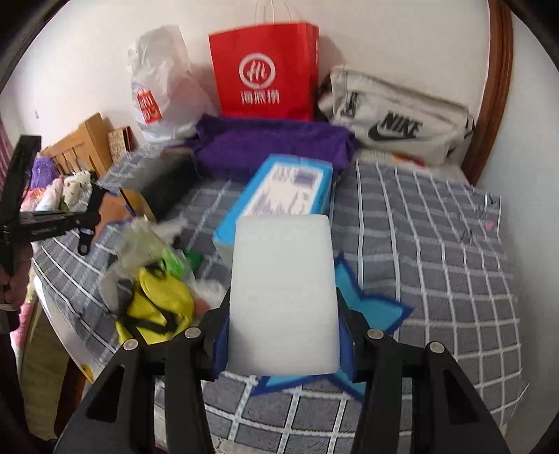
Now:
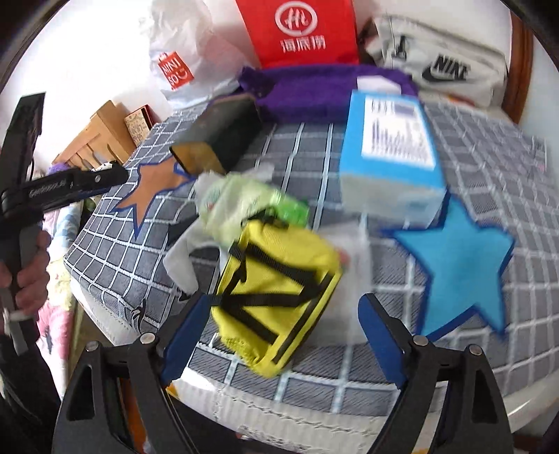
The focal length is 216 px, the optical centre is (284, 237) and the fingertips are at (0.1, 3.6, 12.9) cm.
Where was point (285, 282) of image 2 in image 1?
[159, 316]
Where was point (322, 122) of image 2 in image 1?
[242, 182]
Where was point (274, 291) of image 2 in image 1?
[153, 321]
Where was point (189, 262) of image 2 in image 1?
[115, 287]
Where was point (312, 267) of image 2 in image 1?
[169, 310]
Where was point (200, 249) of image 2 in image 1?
[123, 279]
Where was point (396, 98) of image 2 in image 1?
[305, 165]
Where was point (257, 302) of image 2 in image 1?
[143, 325]
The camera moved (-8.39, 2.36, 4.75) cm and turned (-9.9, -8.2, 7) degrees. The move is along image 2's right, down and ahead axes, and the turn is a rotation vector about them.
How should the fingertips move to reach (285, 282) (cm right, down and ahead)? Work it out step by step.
Same point in image 1: (159, 316)
Lens distortion: too large to triangulate
Estimated depth: about 13.8 cm
Right of the camera = (x - centre x) * depth / focal length = (285 - 284) * 13.8 / 216 = 0.1 cm
Down from the camera = (y - centre y) * depth / focal length = (282 - 237) * 13.8 / 216 = 2.9 cm
Offset = (right, down, depth) - fingertips = (0.1, 2.9, 13.8) - (0.1, 3.6, 12.9) = (0.0, -0.7, 0.9) cm
Is that point where the fingertips would close? maybe
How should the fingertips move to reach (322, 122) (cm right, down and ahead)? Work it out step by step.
Same point in image 1: (242, 182)
Lens distortion: too large to triangulate
Estimated depth: about 27.6 cm
Right of the camera: about 5.5 cm
Down from the camera: about -16.6 cm
Offset = (right, down, depth) - fingertips = (5.5, -16.6, 27.6) - (0.1, 3.6, 12.9) = (5.4, -20.2, 14.7) cm
Is that point where the fingertips would close? no
